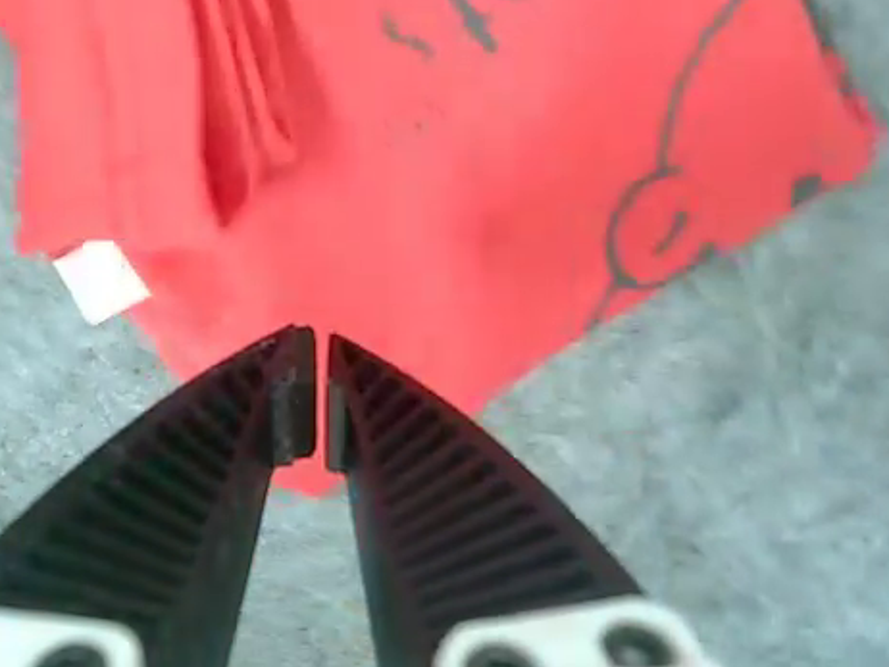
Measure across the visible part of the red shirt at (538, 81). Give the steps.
Actual size ≈ 16.9 cm
Edges: (18, 81), (849, 81)
Apparent size = 849 − 18 = 831 px
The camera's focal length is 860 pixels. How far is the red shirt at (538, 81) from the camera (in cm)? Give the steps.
Depth = focal length × actual size ÷ apparent size = 860 × 16.9 ÷ 831 = 17.5 cm
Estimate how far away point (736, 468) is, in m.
0.228
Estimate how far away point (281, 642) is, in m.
0.265
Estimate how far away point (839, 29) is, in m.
0.176
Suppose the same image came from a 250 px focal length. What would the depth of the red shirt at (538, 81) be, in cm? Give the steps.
Depth = focal length × actual size ÷ apparent size = 250 × 16.9 ÷ 831 = 5.1 cm
